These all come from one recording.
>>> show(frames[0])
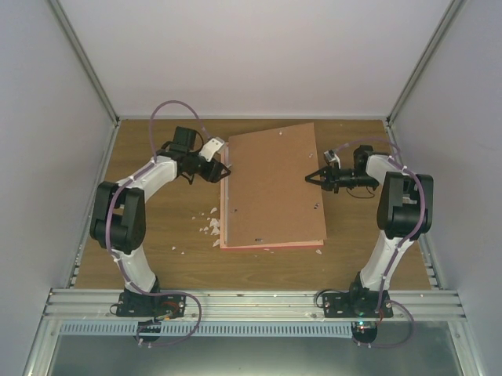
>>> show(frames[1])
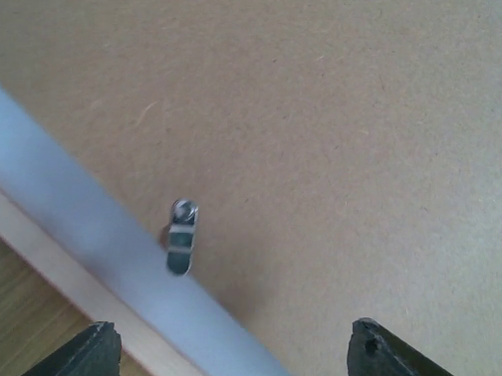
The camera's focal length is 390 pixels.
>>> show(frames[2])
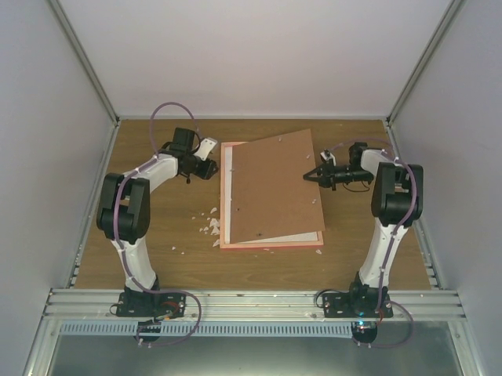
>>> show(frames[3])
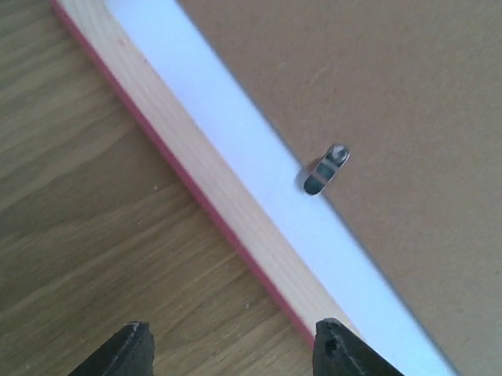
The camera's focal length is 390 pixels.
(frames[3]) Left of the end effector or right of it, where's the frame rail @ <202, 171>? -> left
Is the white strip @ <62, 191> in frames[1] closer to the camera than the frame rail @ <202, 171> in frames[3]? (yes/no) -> no
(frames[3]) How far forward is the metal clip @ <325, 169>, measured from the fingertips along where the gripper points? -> about 85 millimeters
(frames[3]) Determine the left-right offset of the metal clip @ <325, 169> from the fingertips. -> right by 39 millimeters
